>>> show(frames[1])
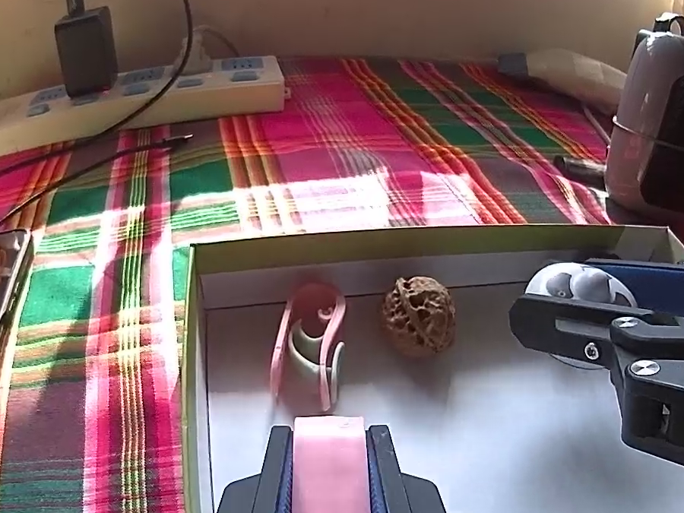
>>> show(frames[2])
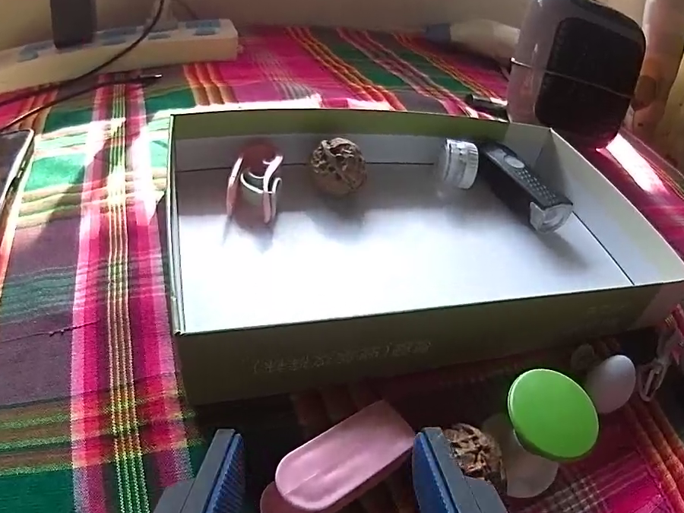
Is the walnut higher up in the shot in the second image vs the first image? yes
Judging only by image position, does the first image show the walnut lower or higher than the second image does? lower
